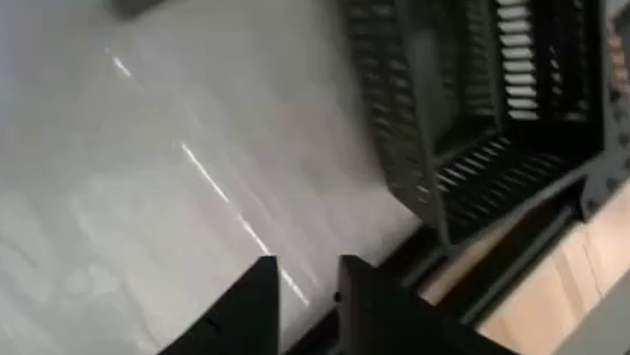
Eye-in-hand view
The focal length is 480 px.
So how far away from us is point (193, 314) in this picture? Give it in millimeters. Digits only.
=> 220
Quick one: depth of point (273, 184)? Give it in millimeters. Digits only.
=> 227
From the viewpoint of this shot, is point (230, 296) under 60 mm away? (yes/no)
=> No.
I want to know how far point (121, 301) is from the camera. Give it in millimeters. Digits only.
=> 201
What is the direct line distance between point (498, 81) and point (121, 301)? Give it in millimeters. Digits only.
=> 227
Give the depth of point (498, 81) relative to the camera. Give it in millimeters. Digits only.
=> 277
